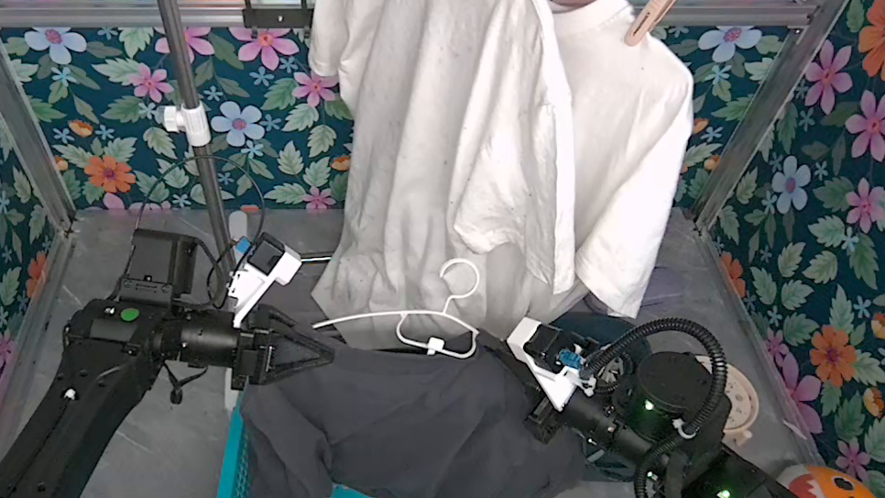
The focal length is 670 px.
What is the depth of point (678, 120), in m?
0.606
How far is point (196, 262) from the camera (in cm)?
68.3
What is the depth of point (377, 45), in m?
0.802
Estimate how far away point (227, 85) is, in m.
1.058
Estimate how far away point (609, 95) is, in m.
0.667
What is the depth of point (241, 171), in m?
1.195
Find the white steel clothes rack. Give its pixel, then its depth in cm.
(186, 125), 77.8 cm
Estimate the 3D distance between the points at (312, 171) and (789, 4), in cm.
75.8
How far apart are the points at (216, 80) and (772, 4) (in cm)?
81.6
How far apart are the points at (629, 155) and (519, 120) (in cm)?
12.1
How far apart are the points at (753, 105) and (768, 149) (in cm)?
7.6
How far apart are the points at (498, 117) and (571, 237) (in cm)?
13.8
